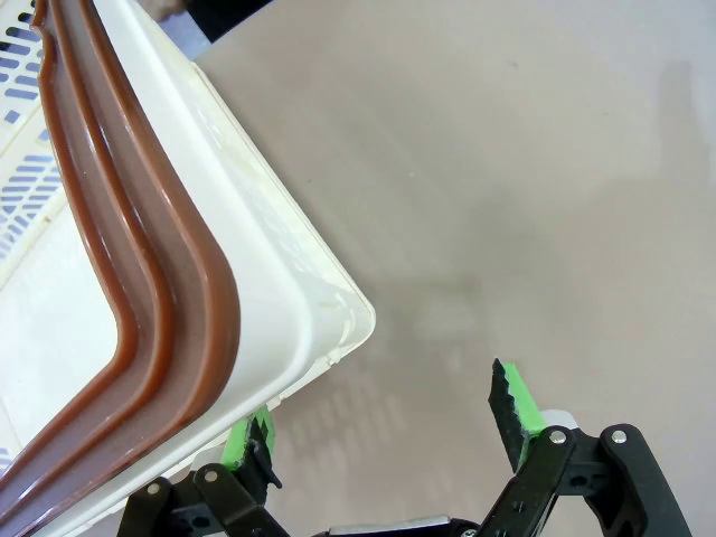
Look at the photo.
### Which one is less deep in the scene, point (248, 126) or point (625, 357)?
point (625, 357)

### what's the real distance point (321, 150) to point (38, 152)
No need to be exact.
211 millimeters

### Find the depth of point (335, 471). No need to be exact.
240 millimeters

